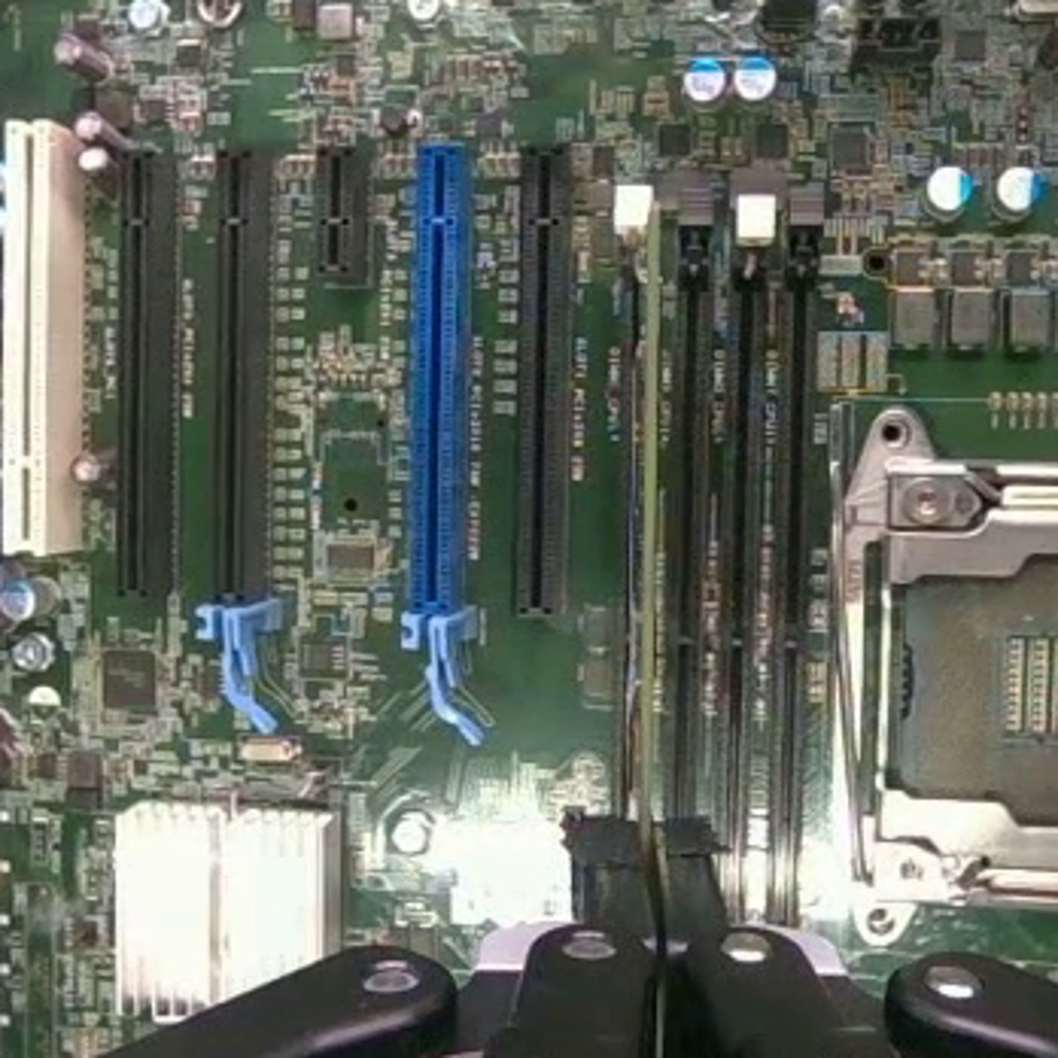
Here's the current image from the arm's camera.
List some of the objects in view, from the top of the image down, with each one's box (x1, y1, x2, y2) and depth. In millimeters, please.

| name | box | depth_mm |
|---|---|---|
| cylindrical capacitor | [52, 33, 116, 82] | 237 |
| cylindrical capacitor | [733, 55, 778, 103] | 221 |
| cylindrical capacitor | [681, 58, 730, 109] | 223 |
| white expansion slot | [0, 119, 85, 556] | 236 |
| blue expansion slot | [401, 143, 483, 745] | 229 |
| black memory slot | [514, 146, 575, 617] | 234 |
| black expansion slot | [213, 149, 277, 605] | 239 |
| black expansion slot | [116, 152, 179, 599] | 240 |
| cylindrical capacitor | [921, 164, 973, 222] | 220 |

